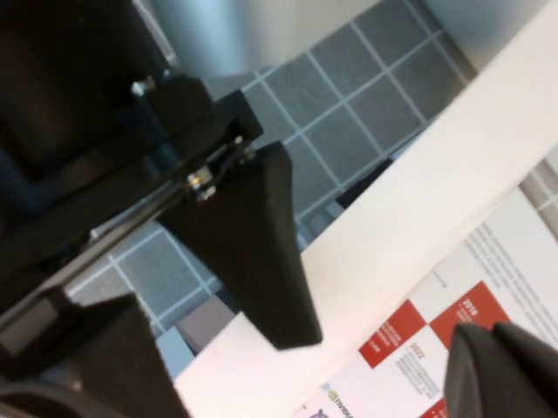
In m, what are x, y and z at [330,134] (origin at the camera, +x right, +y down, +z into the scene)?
(0.038, -0.061, 0.374)

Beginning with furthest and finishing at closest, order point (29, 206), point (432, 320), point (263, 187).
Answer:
point (432, 320), point (263, 187), point (29, 206)

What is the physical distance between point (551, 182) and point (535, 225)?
0.034 meters

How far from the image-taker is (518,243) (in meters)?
0.371

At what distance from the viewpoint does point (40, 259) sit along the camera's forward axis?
0.088m

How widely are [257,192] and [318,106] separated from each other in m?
0.241

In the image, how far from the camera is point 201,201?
0.157m

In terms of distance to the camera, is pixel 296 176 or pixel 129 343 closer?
pixel 129 343

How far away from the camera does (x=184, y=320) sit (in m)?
0.349

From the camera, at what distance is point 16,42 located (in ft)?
0.300

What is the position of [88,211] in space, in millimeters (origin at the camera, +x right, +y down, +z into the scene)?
(-34, -2, 96)

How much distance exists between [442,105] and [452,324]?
15.4cm

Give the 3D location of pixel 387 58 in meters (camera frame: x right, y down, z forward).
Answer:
(0.079, -0.116, 0.380)

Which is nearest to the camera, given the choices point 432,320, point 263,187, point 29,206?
point 29,206

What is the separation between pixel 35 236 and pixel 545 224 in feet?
1.214

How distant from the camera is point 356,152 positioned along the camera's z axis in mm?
374

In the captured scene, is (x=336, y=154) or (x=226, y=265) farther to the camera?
(x=336, y=154)

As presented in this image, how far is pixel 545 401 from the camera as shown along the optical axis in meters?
0.084

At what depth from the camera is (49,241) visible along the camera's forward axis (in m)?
0.087

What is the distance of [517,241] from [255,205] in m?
0.280

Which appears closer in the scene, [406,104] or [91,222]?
[91,222]

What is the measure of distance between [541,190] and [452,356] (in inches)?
12.06

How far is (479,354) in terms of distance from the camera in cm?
9.8
